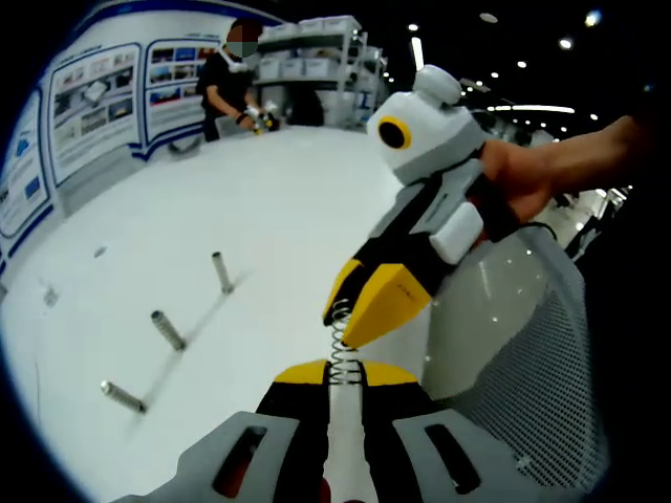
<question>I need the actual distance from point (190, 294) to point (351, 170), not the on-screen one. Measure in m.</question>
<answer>0.576 meters</answer>
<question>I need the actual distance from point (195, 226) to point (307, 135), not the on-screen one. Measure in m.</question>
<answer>1.026 meters</answer>
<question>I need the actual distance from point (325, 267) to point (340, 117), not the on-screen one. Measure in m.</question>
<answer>2.317 meters</answer>
